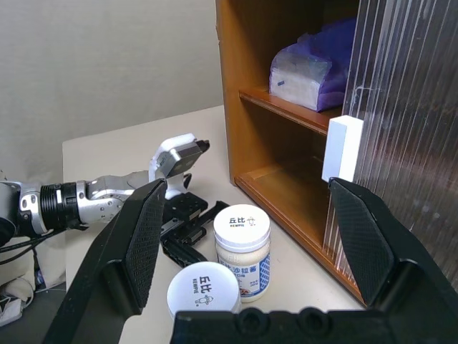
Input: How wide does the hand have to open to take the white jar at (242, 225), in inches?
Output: 1.8 in
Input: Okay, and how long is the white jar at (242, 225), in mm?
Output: 93 mm
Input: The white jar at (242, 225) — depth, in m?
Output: 0.249 m
